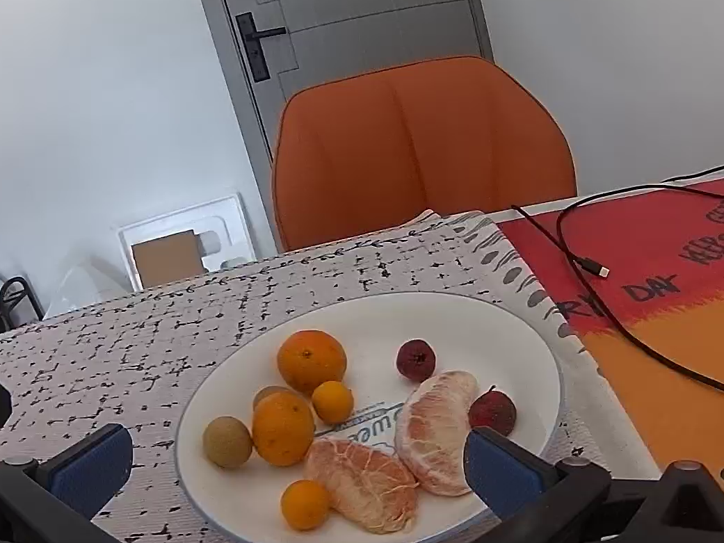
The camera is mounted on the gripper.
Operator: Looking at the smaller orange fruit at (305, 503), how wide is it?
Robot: 0.023 m
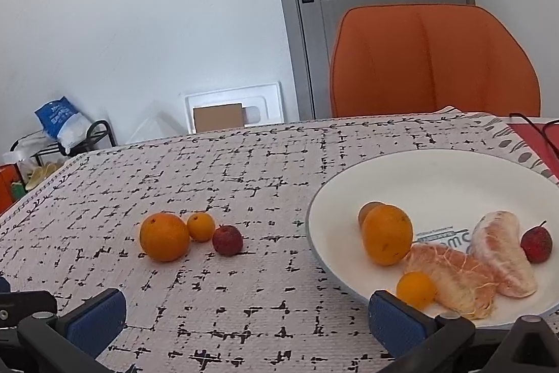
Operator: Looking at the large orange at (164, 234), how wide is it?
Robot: 0.041 m
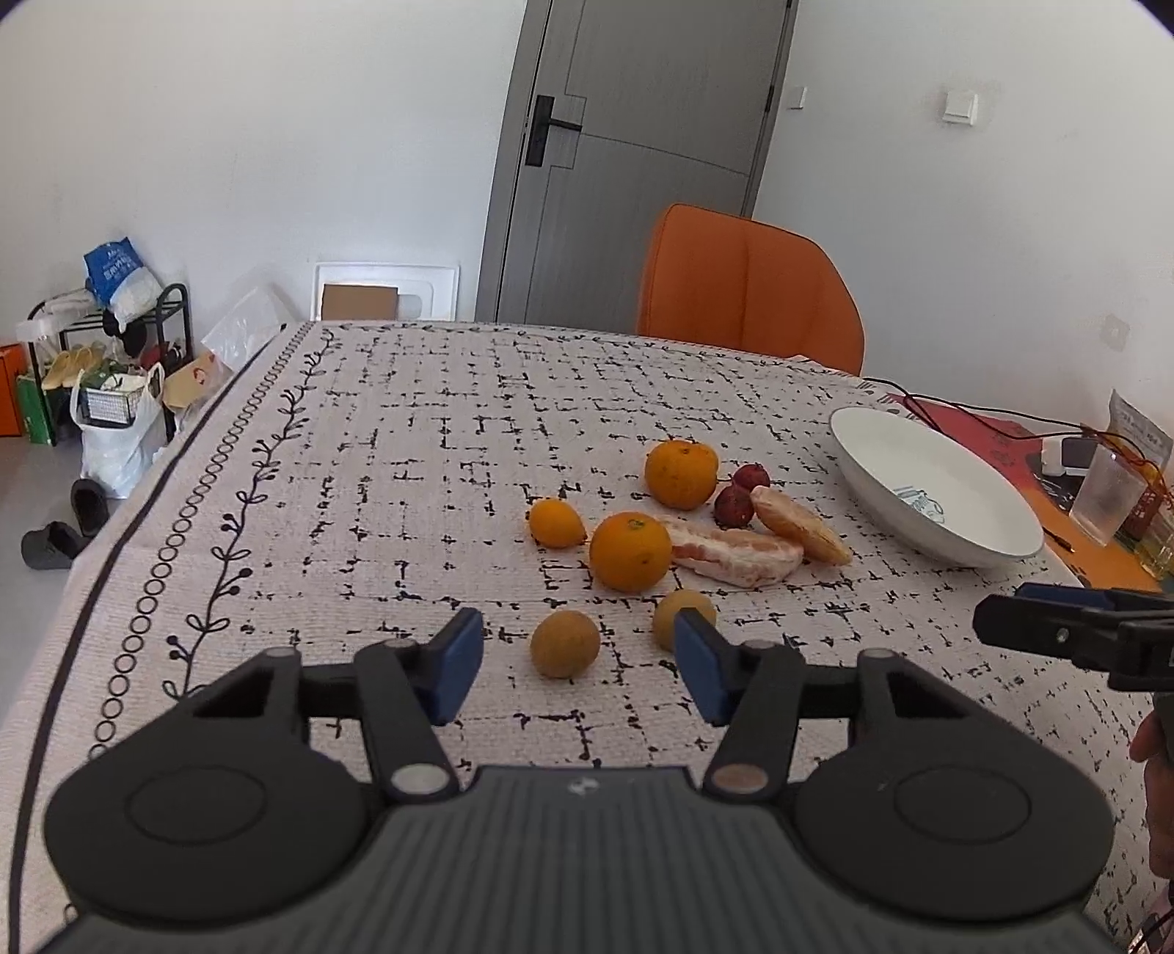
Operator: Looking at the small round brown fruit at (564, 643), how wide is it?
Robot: 0.027 m
